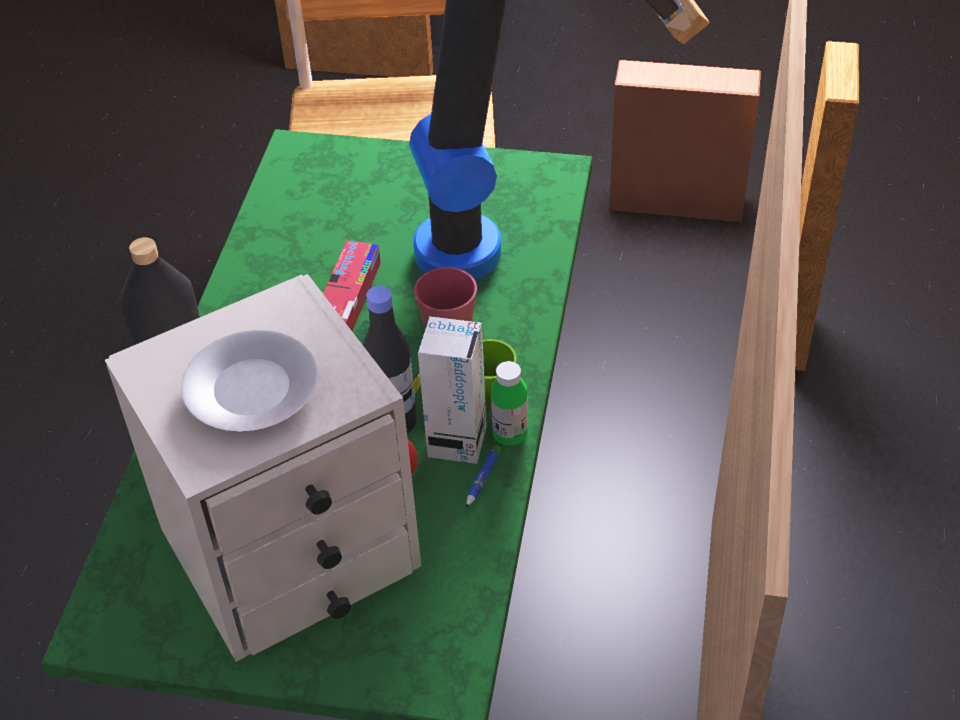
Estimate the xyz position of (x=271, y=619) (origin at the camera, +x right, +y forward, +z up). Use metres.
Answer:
(-0.233, 1.574, -0.290)

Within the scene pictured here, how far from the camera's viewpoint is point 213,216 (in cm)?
353.7

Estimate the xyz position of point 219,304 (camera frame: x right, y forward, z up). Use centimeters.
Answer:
(-37.2, 200.9, 7.9)

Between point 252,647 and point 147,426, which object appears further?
point 252,647

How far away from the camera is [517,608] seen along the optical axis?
2723 mm

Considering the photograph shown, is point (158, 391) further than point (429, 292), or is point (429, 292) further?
point (429, 292)

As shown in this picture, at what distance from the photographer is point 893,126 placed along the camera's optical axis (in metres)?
3.694

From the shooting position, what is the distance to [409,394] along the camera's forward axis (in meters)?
1.790

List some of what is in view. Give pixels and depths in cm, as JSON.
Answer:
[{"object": "cup", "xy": [446, 294], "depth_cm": 194.2}, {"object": "marker", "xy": [483, 474], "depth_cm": 176.9}]

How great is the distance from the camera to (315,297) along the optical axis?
1.573m

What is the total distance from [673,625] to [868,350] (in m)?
0.866

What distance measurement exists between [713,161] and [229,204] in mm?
1212

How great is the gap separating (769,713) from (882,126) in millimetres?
1778

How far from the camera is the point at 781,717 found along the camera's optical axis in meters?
2.547

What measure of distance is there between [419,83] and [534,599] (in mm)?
1169

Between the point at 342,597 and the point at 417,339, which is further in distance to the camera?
the point at 417,339

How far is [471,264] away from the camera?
199.9 cm

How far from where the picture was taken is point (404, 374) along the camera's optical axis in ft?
5.760
